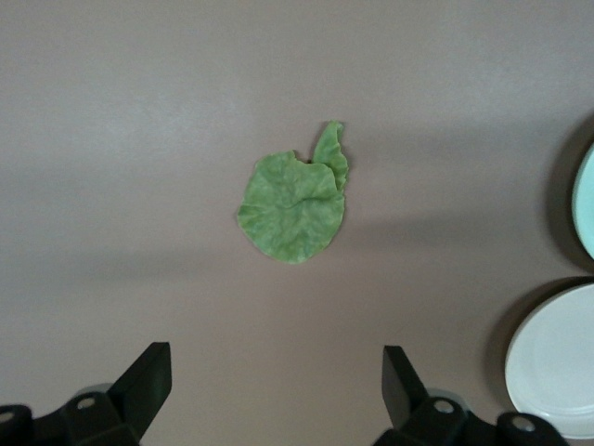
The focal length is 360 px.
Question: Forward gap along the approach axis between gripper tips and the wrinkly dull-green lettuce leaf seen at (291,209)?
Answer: 21.2 cm.

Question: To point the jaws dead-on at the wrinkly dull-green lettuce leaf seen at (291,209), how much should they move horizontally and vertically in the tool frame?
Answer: 0.2 cm to the right and 6.2 cm up.

